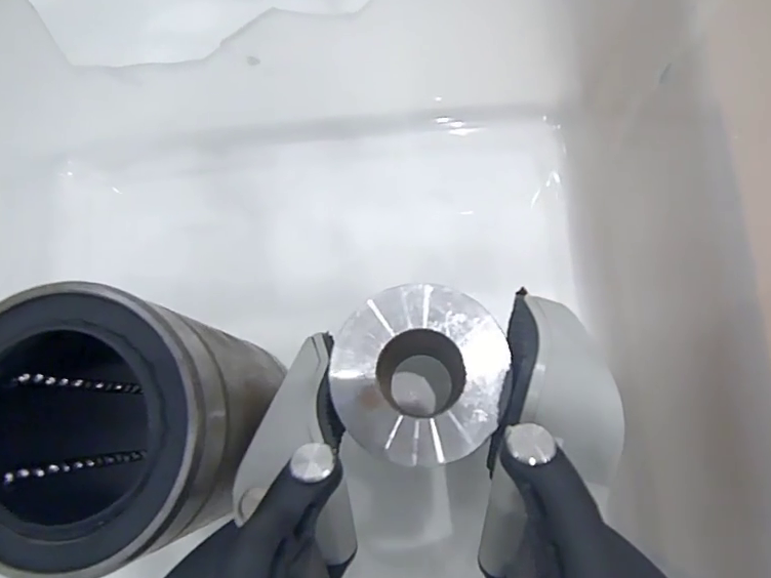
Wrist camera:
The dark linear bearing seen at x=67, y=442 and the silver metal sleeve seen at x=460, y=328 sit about 85mm from each other.
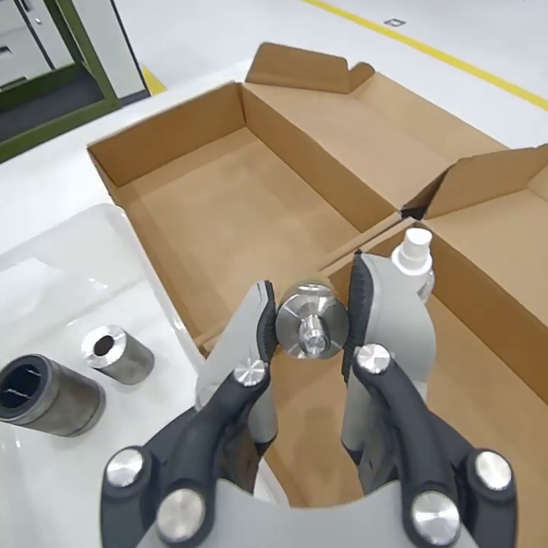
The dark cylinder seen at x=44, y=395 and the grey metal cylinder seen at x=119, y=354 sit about 55mm from each other.
